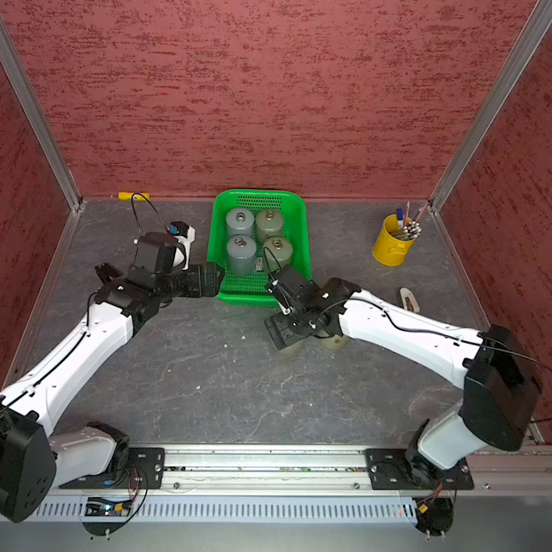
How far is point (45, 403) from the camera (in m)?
0.427
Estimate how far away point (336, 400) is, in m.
0.848
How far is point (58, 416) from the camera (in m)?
0.452
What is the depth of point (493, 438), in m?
0.464
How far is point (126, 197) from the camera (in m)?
1.251
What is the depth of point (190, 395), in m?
0.849
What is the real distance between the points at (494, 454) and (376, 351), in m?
0.296
